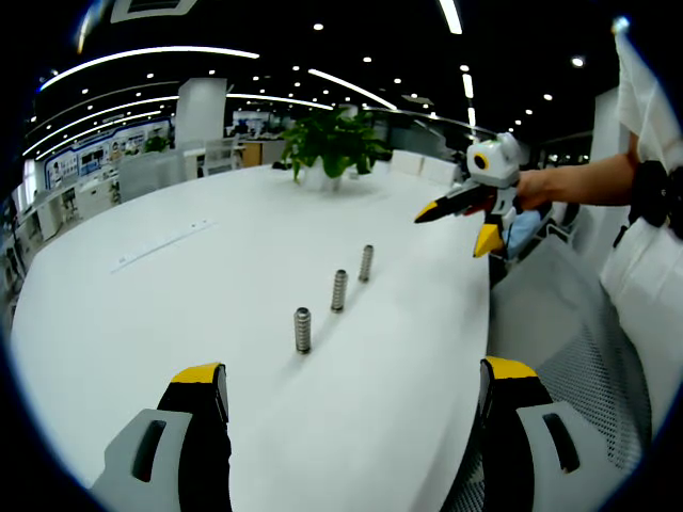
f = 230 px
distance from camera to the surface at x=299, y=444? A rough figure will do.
Roughly 14 centimeters from the viewpoint.
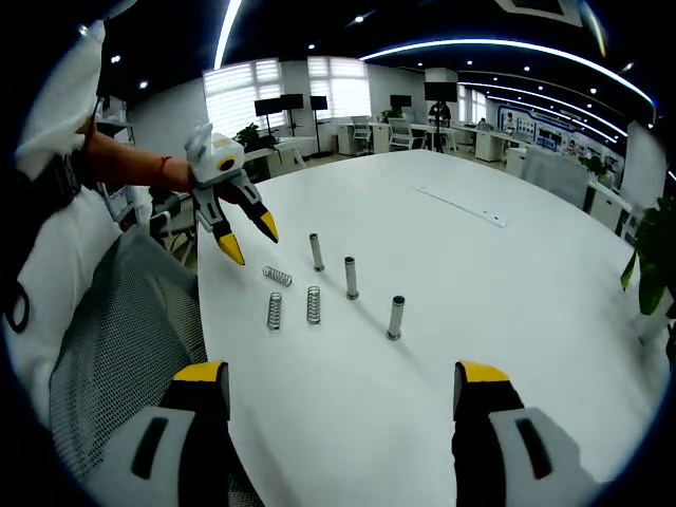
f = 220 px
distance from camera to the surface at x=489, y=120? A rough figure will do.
Roughly 509 centimeters from the viewpoint.
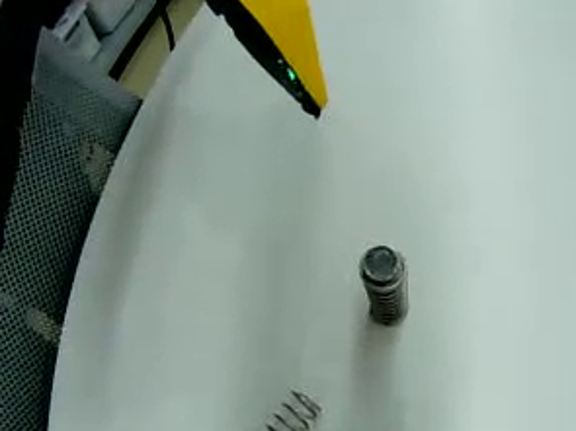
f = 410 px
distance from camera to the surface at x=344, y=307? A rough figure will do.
Roughly 19 centimeters from the viewpoint.
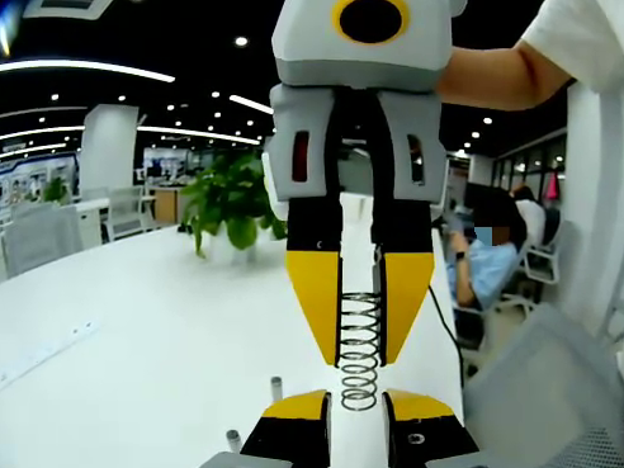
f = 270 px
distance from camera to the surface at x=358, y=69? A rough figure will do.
Roughly 10 centimeters from the viewpoint.
